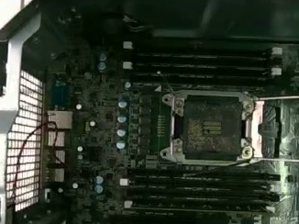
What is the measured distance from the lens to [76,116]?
0.373 meters

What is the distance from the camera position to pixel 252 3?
277 mm

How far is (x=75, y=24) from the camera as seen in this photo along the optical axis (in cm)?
33.1

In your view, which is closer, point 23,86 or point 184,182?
point 23,86

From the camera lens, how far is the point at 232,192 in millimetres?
364

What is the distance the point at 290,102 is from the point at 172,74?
0.403ft

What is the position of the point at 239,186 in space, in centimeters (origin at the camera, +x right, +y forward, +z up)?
(9.1, 36.4, -7.6)

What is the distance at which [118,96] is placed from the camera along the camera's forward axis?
1.234ft

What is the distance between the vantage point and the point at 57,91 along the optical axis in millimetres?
368

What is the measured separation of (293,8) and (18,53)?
8.06 inches

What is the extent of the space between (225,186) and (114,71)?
0.163m

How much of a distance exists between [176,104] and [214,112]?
0.039 meters

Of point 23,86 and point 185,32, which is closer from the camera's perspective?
point 23,86

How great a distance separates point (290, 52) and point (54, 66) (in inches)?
9.37

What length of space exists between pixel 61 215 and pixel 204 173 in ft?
0.479

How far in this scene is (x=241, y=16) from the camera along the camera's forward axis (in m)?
0.313

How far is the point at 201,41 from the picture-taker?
1.247ft

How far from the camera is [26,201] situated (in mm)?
299

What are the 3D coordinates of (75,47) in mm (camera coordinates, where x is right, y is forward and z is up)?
(-77, 380, 66)

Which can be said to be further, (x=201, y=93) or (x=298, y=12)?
(x=201, y=93)

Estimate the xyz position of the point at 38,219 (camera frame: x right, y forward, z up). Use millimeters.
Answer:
(-93, 298, -90)
